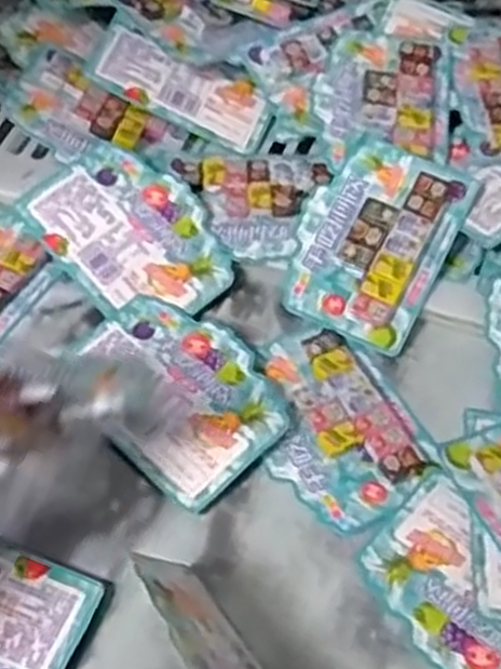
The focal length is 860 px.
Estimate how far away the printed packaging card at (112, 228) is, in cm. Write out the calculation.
Edges: (86, 150), (201, 311)
True span ≈ 14.0 cm
Apparent span = √((201 − 86)² + (311 − 150)²) = 198 px
Distance = focal length × true span / apparent span = 860 × 14.0 / 198 = 60.8 cm
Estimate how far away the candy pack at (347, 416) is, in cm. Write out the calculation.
Edges: (265, 345), (387, 514)
True span ≈ 13.4 cm
Apparent span = √((387 − 265)² + (514 − 345)²) = 208 px
Distance = focal length × true span / apparent span = 860 × 13.4 / 208 = 55.4 cm
